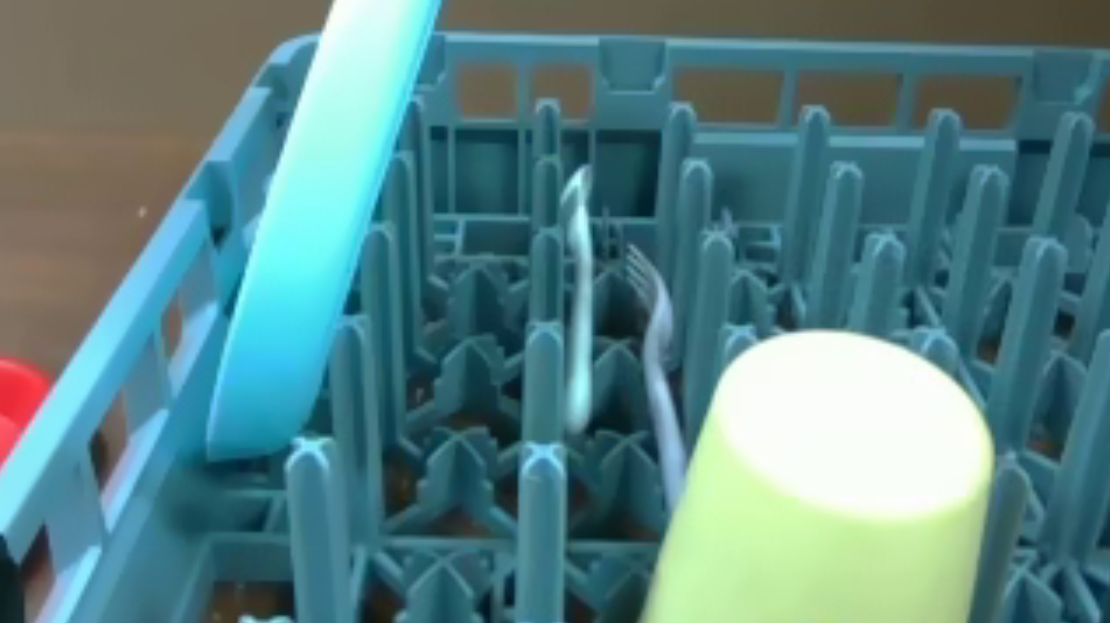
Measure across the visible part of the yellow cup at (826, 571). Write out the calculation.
True size ~ 6.4 cm
Edges: (664, 541), (967, 598)
Apparent size = sqrt((967 - 664)**2 + (598 - 541)**2) = 308 px
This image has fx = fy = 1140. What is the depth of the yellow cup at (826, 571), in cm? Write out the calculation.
Depth = focal length * true size / apparent size = 1140 * 6.4 / 308 = 23.7 cm
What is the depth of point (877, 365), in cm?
24.8
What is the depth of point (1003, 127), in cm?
50.8
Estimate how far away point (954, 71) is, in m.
0.487
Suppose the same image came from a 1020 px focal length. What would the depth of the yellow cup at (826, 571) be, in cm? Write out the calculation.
Depth = focal length * true size / apparent size = 1020 * 6.4 / 308 = 21.2 cm
